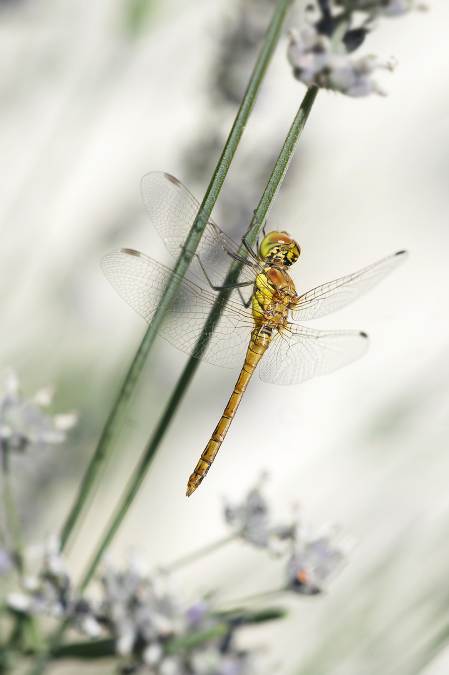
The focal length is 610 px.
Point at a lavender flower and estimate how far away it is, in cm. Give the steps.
Location: (53, 593)
Opposite edges: (25, 574), (95, 636)
Span in pixels = √((95 - 25)² + (636 - 574)²) = 94 px
Real span ≈ 1.4 cm
Depth = focal length · real span / span in pixels = 610 · 1.4 / 94 = 9.1 cm
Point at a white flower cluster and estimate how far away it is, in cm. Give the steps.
Location: (332, 65)
Opposite edges: (288, 45), (384, 92)
Span in pixels = √((384 - 288)² + (92 - 45)²) = 107 px
Real span ≈ 1.3 cm
Depth = focal length · real span / span in pixels = 610 · 1.3 / 107 = 7.4 cm
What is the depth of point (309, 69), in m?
0.072
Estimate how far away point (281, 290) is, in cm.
12.1
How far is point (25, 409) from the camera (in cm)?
9.8
